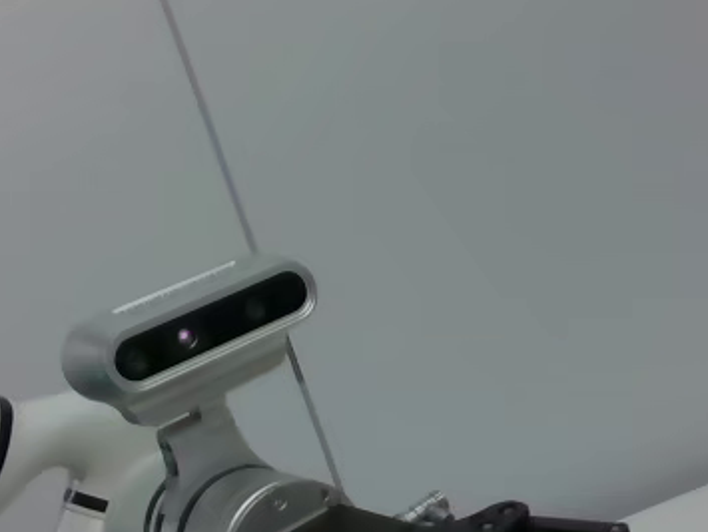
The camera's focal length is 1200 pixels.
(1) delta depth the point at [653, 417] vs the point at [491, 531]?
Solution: Depth difference is 51.1 cm.
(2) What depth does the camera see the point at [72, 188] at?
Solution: Somewhere near 80.3 cm.
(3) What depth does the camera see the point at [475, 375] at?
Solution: Roughly 83.9 cm.
